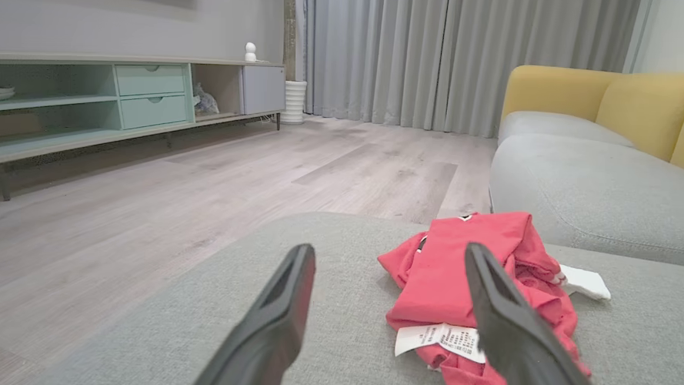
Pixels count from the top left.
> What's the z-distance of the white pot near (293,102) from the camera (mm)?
3311 millimetres
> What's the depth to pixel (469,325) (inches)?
9.2 inches
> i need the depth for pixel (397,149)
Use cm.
270.1 centimetres
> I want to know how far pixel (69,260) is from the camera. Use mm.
1081 millimetres
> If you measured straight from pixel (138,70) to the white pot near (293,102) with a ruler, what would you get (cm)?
153.1 centimetres
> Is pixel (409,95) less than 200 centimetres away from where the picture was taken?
no
